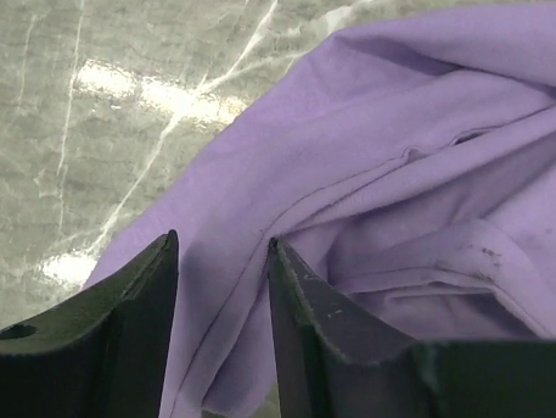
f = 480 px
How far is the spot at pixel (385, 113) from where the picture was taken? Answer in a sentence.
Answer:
That's 186 millimeters.
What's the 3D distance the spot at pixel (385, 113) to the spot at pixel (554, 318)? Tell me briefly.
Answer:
Straight line: 92 millimeters.
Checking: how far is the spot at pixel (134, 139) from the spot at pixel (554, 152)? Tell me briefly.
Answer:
approx 174 millimeters
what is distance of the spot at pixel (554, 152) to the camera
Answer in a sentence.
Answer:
The depth is 198 millimeters.
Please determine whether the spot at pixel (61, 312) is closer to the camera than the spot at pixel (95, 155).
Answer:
yes
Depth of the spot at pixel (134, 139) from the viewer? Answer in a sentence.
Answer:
It's roughly 205 millimeters from the lens.
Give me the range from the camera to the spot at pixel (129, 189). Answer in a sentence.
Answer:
The camera is 205 millimeters from the spot at pixel (129, 189).
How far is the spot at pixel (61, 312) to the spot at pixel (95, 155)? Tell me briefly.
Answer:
About 133 millimeters.
